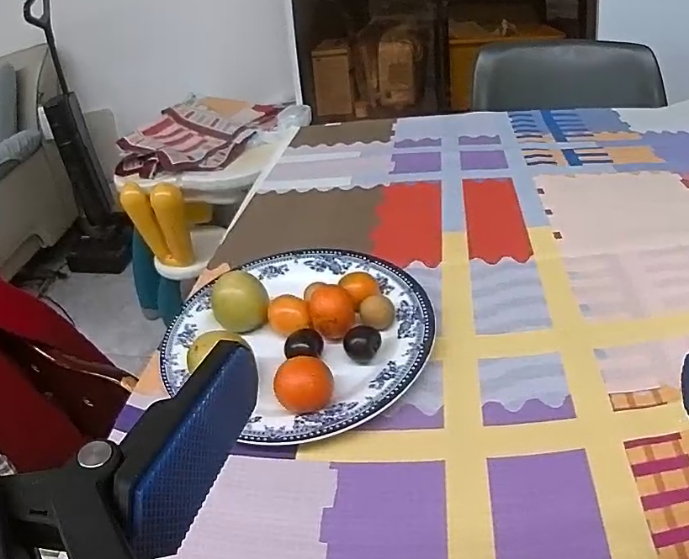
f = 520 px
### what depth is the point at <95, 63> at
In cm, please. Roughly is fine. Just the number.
177

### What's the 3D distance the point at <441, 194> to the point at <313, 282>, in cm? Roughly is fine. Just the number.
20

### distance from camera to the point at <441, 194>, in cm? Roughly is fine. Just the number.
58

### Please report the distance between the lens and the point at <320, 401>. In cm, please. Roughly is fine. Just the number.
33

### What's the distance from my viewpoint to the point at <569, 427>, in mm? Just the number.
296

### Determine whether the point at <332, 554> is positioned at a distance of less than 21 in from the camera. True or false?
true

